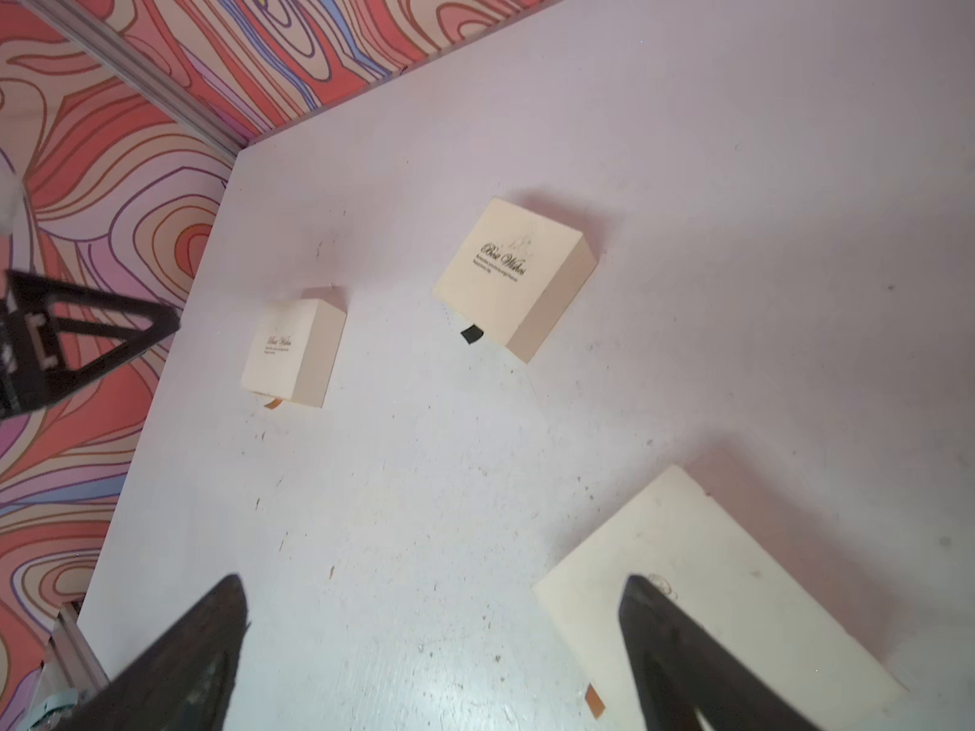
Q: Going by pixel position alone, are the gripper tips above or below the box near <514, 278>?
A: below
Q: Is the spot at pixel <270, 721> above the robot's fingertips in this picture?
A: no
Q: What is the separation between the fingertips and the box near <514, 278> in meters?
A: 0.209 m
